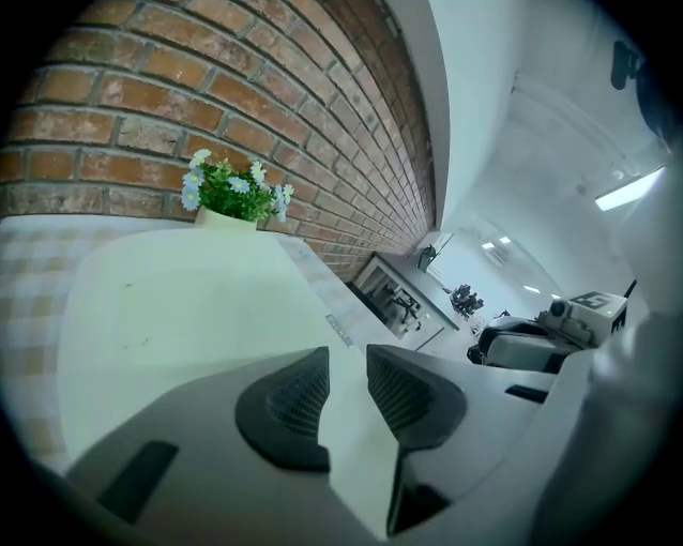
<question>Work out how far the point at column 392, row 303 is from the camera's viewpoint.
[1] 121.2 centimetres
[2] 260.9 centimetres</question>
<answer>2</answer>
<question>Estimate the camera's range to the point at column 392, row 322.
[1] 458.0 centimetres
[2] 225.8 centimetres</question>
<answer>2</answer>
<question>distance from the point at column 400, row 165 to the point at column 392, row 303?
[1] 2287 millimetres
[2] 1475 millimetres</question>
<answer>1</answer>
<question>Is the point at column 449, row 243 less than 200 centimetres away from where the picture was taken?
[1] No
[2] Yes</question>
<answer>1</answer>
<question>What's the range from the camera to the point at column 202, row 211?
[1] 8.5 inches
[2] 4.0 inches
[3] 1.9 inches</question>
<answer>1</answer>
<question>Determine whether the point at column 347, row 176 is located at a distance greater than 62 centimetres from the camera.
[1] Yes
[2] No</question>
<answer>2</answer>
